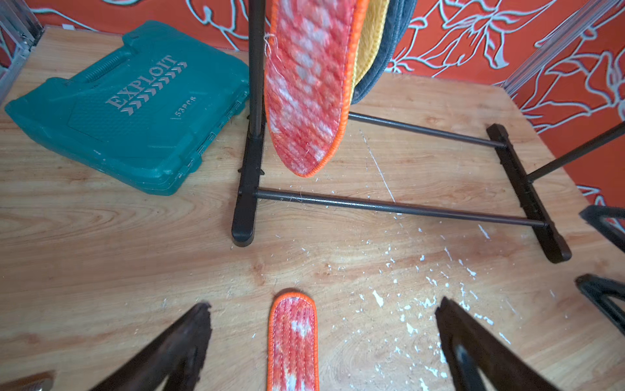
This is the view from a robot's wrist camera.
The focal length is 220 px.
Query: up/down in my cam frame to face the mottled red-white insole seen at 313,37
Result: up
Query: In the gripper's own frame, what is the left/right and up/down move toward the green tool case seen at 135,117?
Result: left 22.5 centimeters / up 4.0 centimeters
Query: Still short of the green tool case seen at 135,117 after the jaws advance 9 centimeters straight ahead?
Result: yep
Query: Along the gripper's pointing direction, how far is the fingertip plane from the mottled red-white insole seen at 313,37?
Result: 6.8 centimeters
